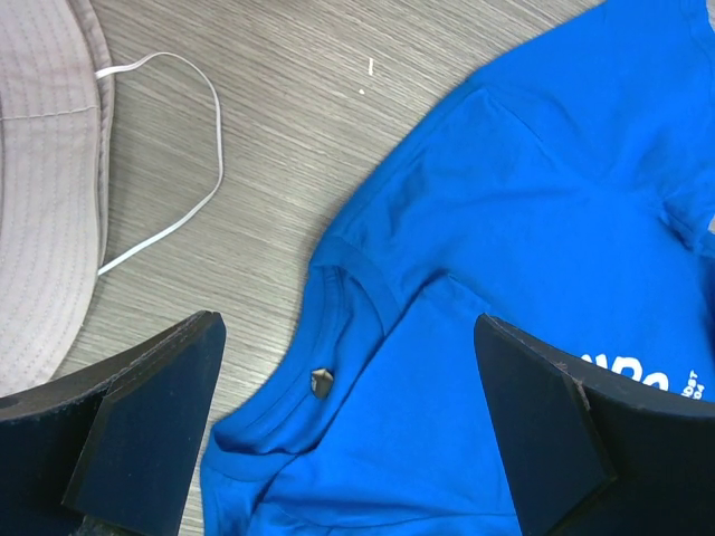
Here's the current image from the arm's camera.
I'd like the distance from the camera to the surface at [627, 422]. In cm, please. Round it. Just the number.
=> 7
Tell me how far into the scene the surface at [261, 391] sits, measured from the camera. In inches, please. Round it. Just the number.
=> 11
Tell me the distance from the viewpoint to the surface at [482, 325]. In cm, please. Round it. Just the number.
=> 14
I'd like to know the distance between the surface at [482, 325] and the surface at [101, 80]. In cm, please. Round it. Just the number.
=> 25
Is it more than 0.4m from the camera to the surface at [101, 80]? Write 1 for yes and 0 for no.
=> 0
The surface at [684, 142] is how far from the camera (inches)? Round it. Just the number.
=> 13
